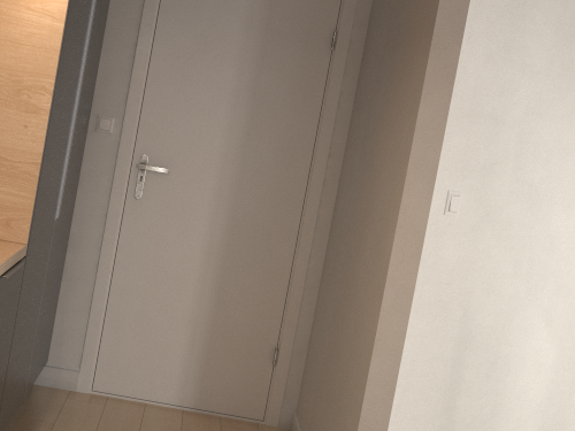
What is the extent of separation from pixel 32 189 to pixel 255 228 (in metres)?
1.51

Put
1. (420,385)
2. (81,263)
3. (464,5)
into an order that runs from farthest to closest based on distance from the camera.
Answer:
(81,263) → (420,385) → (464,5)

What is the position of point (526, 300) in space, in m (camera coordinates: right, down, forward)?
(0.87, 0.31, 3.83)

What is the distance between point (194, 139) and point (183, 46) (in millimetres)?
437

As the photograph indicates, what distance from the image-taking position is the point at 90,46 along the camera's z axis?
4.22 meters

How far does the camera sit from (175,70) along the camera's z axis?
4693 millimetres

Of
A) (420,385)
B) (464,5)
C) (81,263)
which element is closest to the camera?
(464,5)

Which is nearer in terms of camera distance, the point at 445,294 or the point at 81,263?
the point at 445,294

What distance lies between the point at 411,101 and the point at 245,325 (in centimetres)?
180

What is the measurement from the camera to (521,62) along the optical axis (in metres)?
3.48

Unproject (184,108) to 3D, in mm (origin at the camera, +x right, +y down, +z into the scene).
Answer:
(-480, -498, 4716)

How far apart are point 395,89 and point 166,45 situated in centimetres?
137

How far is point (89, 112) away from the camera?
4610mm

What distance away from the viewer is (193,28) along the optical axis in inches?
184

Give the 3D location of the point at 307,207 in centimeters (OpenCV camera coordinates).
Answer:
(9, -4, 480)

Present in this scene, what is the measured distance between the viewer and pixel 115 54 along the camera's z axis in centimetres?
467

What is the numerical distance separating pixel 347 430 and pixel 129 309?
1604mm

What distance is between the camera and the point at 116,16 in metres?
4.65

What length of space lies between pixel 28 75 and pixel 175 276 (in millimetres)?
1596

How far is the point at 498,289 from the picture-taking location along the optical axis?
12.0 feet

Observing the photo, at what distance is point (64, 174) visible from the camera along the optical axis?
411 cm

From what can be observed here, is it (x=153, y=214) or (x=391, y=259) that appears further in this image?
(x=153, y=214)

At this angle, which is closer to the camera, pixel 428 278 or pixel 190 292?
pixel 428 278
